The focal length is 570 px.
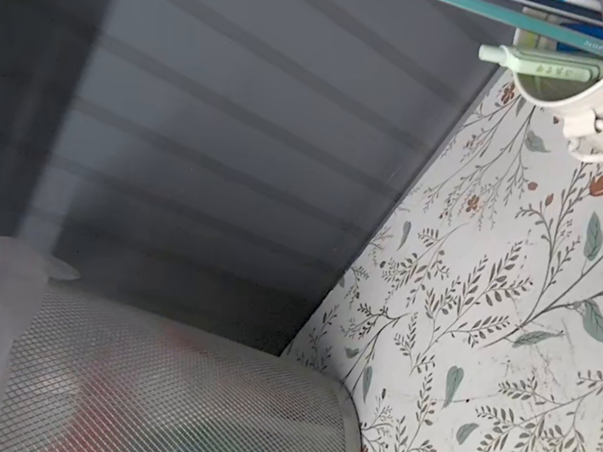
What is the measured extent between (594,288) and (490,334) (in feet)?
0.302

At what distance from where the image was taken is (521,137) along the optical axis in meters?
0.438

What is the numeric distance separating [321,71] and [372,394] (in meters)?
0.267

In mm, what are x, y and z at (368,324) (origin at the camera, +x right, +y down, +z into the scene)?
(65, 89, 546)

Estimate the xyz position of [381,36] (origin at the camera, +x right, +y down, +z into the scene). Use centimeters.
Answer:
(7.2, -15.0, 51.1)

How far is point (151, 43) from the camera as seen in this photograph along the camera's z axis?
1.667 ft

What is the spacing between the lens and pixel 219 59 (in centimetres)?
51.8

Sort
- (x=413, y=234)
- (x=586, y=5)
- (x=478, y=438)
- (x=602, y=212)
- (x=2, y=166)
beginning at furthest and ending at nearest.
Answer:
(x=2, y=166) > (x=413, y=234) > (x=478, y=438) > (x=602, y=212) > (x=586, y=5)

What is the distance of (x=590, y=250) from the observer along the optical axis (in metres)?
0.337

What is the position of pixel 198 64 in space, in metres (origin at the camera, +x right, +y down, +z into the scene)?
(-0.073, -0.117, 0.521)

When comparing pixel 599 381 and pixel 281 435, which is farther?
pixel 281 435

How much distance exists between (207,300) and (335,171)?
204mm

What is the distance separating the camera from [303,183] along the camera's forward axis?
59.3 centimetres

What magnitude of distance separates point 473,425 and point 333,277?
31.4 cm

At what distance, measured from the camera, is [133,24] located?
50.0 centimetres

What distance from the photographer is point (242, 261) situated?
0.646 metres

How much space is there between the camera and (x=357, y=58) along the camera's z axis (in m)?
0.521

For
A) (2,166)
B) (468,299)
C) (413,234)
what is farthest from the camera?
(2,166)

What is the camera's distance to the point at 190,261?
640 mm

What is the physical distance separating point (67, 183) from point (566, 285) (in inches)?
17.05

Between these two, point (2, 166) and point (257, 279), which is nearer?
point (2, 166)

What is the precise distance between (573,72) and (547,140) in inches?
5.58

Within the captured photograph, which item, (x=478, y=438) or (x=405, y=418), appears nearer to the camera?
(x=478, y=438)
